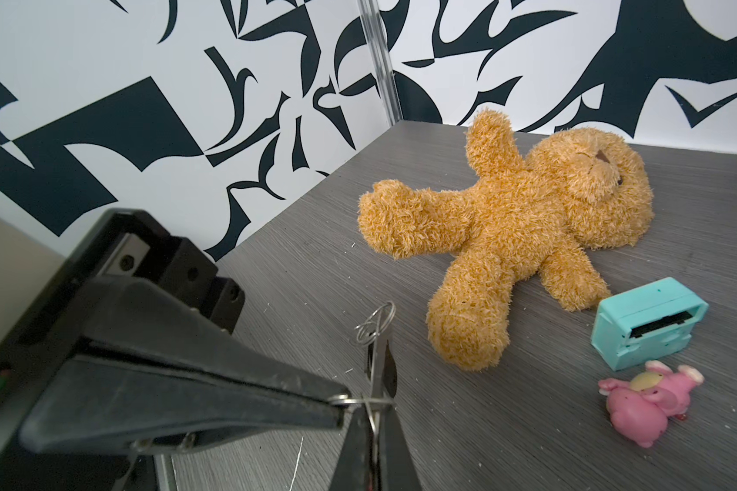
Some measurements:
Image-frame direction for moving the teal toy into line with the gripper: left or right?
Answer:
left
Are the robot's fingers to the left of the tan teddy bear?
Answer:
yep
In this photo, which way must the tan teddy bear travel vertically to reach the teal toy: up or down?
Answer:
down
